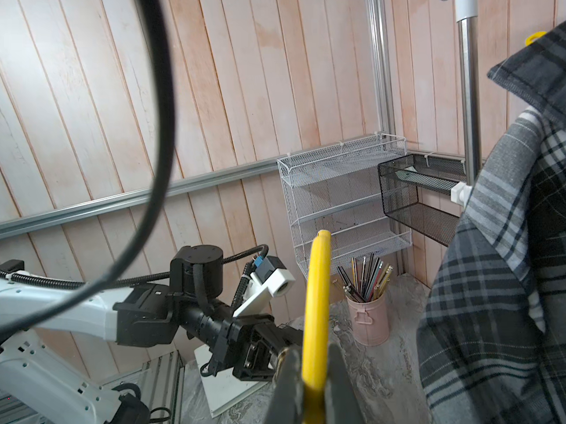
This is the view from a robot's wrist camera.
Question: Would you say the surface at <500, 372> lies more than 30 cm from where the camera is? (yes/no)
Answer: no

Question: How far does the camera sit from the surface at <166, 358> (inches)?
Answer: Estimated at 34.5 in.

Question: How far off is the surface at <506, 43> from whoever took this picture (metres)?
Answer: Its depth is about 0.495 m.

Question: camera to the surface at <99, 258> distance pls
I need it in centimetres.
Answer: About 79.5 cm.

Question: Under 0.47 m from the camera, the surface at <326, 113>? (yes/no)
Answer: no

